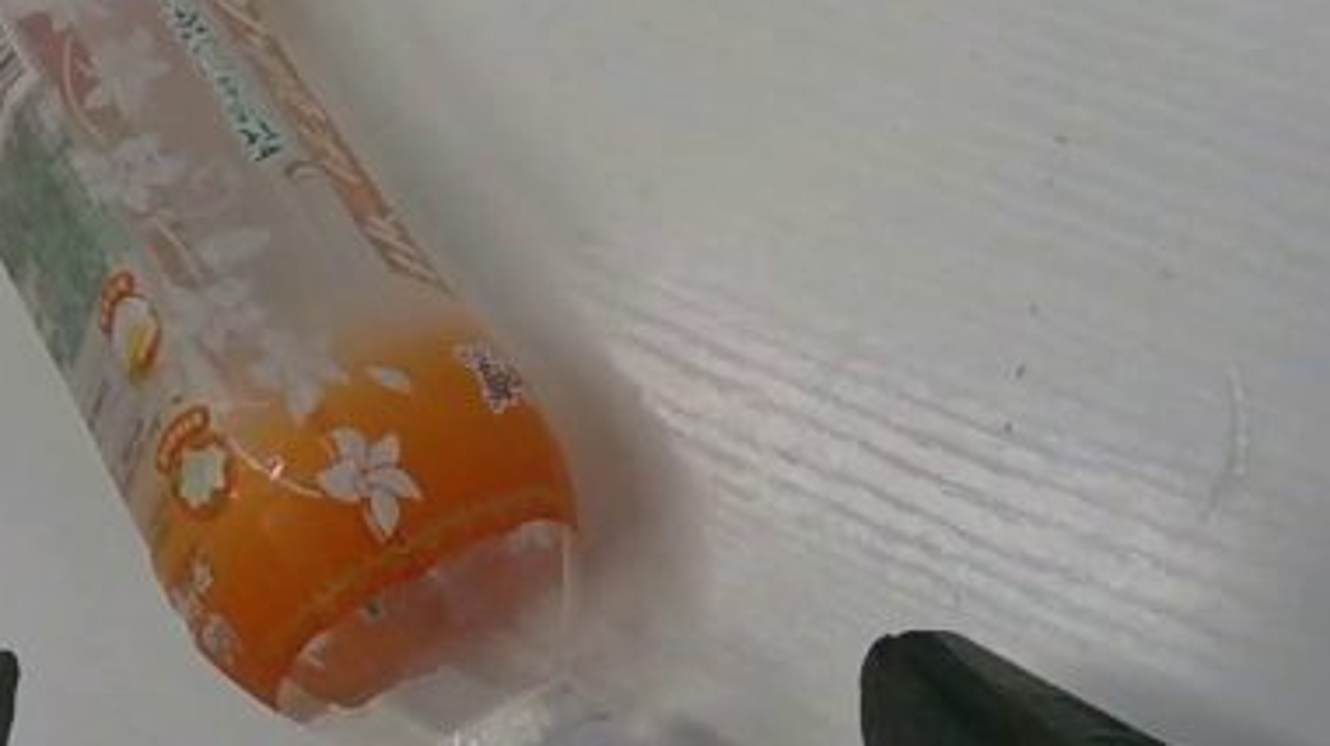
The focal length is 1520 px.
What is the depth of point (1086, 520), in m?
0.219
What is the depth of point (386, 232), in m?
0.236
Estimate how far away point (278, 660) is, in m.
0.215
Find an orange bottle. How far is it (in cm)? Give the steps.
Position in the image: (190, 295)
Opposite edges: (89, 428), (418, 240)
Apparent size = √((418 - 89)² + (428 - 240)²) = 379 px
Physical size ≈ 5.9 cm
Depth = focal length · physical size / apparent size = 1520 · 5.9 / 379 = 23.7 cm
